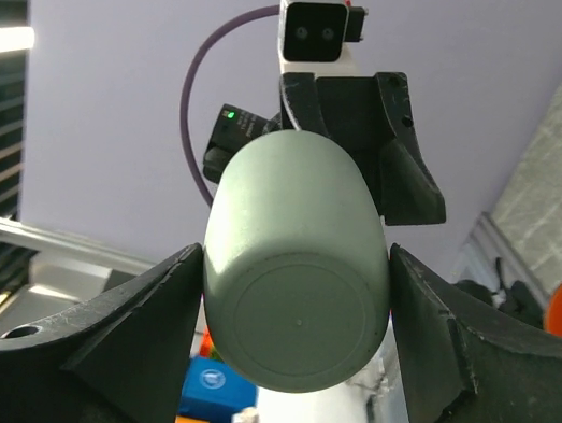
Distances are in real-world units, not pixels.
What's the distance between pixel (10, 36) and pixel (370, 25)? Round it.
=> 258 centimeters
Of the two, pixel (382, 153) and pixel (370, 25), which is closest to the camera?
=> Pixel (382, 153)
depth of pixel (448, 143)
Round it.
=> 72 centimeters
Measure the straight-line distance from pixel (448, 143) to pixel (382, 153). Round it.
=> 53 centimeters
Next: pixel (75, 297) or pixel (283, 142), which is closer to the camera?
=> Pixel (283, 142)
